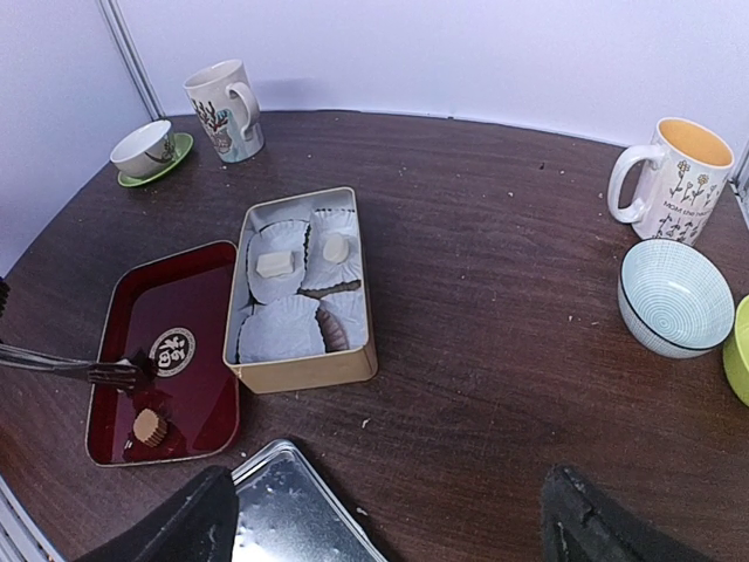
To tow the red tray @ <170, 303> toward the nearer side edge of the picture, do you pull it right?
no
Were the tin lid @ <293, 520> dragged directly toward the gripper, would it drift left or right in this view?
right
In the camera's view, which way, right or left, should the tin lid be pushed to move it away from the gripper?
left
